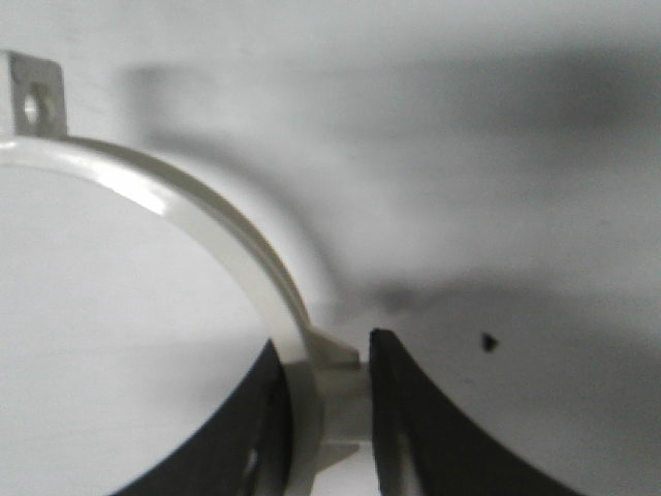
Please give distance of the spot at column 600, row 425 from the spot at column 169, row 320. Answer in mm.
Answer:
123 millimetres
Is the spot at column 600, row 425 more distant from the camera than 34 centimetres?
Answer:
no
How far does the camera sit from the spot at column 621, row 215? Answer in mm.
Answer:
129 millimetres
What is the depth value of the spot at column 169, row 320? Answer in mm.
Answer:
145 millimetres
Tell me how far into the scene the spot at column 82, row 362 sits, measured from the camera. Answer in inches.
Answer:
5.9 inches
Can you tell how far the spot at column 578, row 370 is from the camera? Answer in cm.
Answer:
13.8 centimetres
